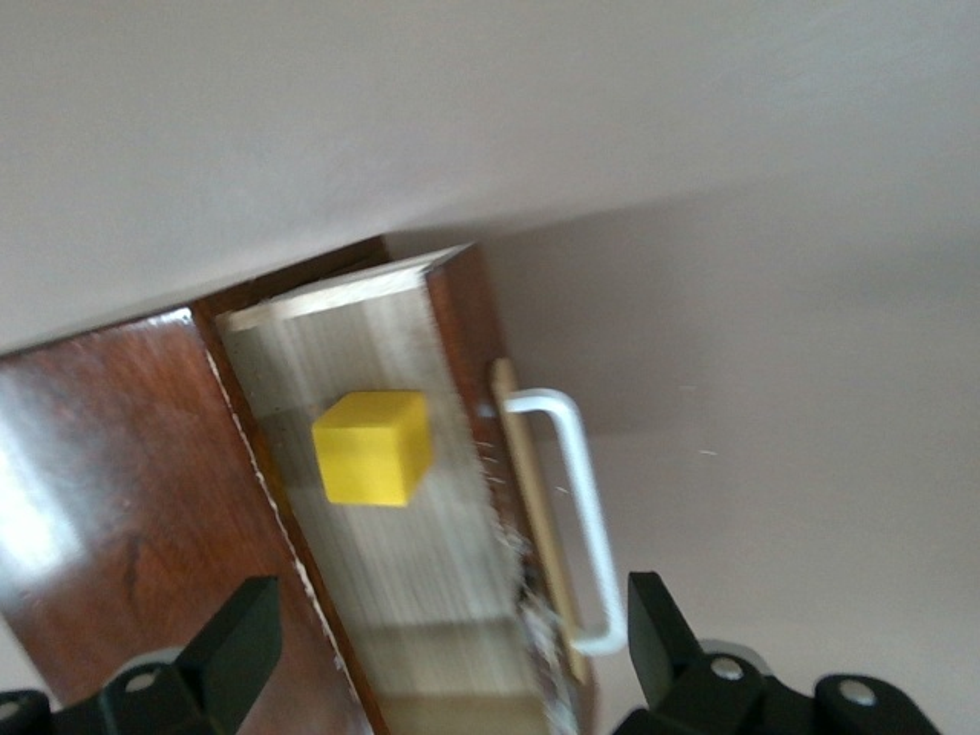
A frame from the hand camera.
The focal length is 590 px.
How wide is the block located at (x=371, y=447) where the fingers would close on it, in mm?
About 64 mm.

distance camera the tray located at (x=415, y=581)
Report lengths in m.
0.379 m or so.

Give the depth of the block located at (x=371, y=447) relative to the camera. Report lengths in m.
0.301 m from the camera.

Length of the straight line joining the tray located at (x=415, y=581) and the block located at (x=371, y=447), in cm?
Straight line: 12.4 cm.

